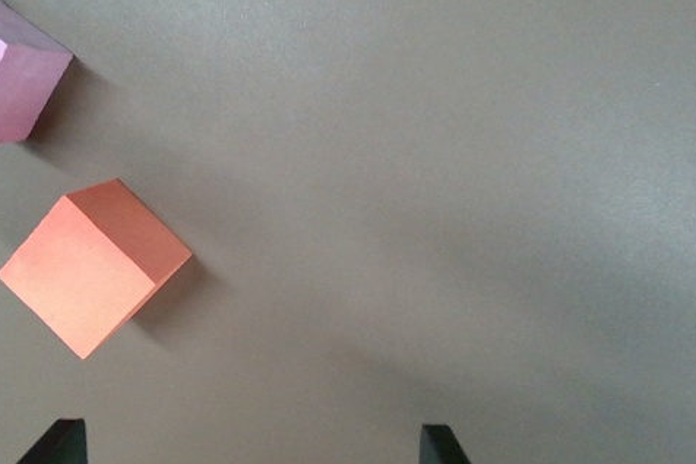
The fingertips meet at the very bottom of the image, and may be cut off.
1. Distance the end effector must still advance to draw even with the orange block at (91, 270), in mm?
115 mm
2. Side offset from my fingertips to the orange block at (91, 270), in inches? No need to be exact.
3 in to the left
